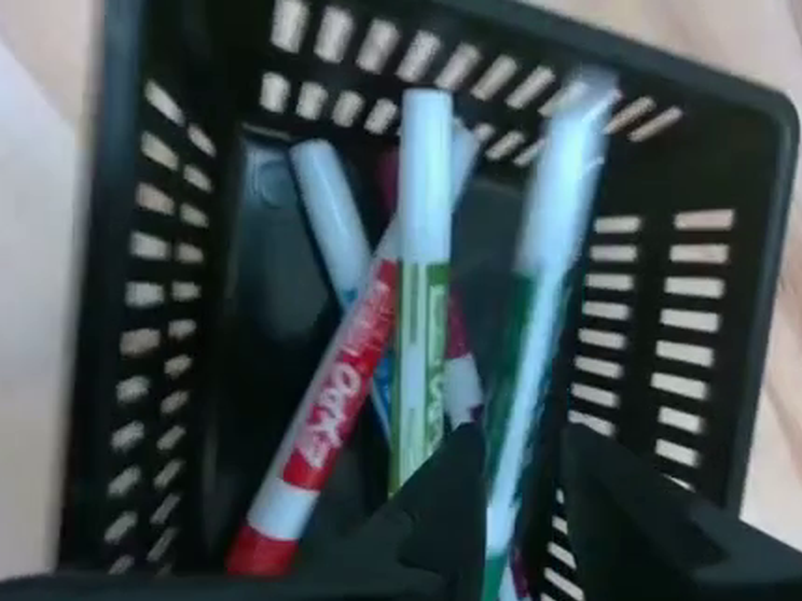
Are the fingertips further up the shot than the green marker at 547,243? No.
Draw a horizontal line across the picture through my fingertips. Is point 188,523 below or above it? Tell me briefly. In the picture, point 188,523 is below the fingertips.
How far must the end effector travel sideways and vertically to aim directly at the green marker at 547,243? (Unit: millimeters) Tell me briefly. Roughly 5 mm to the right and 32 mm up.
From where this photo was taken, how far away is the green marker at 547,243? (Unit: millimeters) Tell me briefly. Roughly 117 mm.
